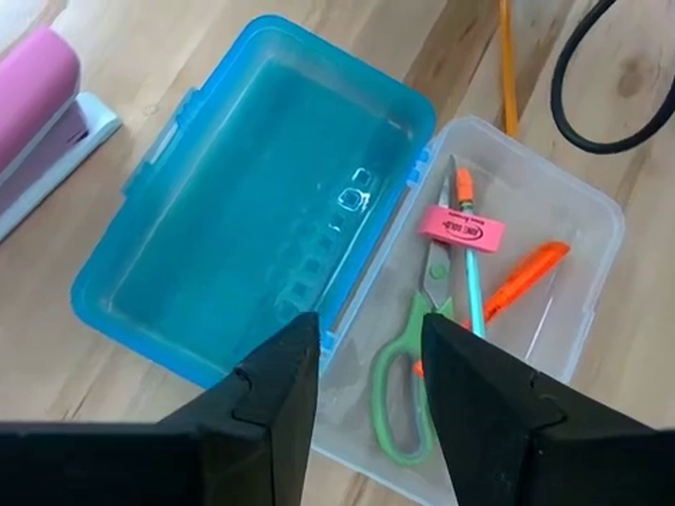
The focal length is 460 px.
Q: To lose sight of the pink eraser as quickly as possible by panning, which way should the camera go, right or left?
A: left
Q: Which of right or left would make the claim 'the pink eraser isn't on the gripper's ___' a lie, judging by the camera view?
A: right
